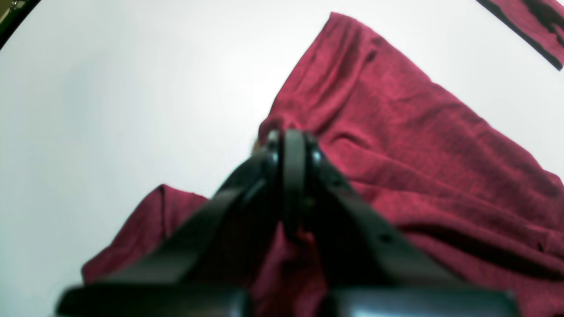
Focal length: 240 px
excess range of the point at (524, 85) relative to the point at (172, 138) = 2.8cm.
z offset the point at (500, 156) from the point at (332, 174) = 5.1cm.
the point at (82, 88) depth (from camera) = 16.0cm.
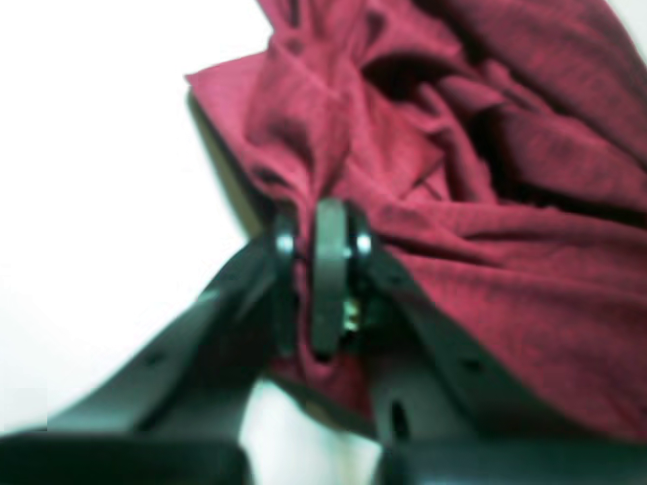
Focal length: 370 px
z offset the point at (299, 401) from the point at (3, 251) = 2.7cm.
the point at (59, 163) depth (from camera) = 11.0cm.
